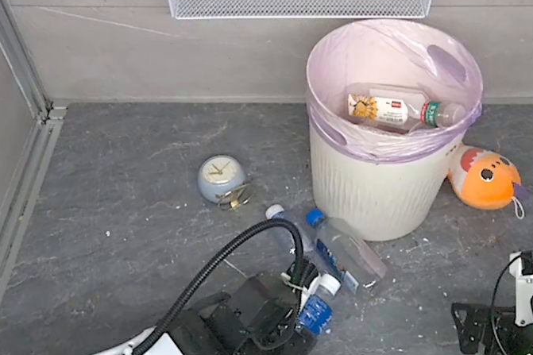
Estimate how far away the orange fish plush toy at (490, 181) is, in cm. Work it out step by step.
Actual size ≈ 10.0 cm
Edges: (482, 209), (497, 153)
Size in the image = sqrt((497 - 482)^2 + (209 - 153)^2) = 58 px
Focal length ≈ 580 px
Distance from the camera = focal length * actual size / size in the image = 580 * 10.0 / 58 = 100.0 cm
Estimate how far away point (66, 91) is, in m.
1.244
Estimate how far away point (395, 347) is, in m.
0.899
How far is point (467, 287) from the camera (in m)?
0.967
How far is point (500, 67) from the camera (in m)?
1.196
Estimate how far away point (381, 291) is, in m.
0.959
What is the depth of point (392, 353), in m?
0.896
